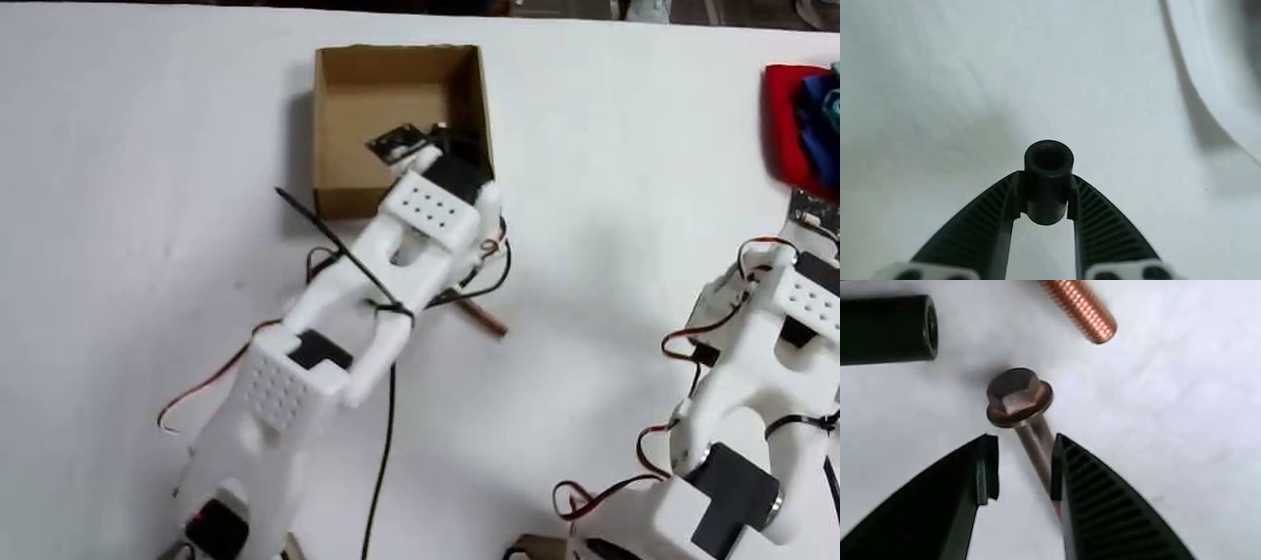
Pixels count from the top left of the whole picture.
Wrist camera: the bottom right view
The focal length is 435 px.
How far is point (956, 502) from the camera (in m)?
0.103
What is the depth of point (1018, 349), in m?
0.147
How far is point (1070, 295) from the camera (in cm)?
13.1
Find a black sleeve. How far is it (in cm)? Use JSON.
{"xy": [866, 331], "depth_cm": 12.4}
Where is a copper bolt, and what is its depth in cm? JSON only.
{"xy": [1021, 400], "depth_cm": 13.6}
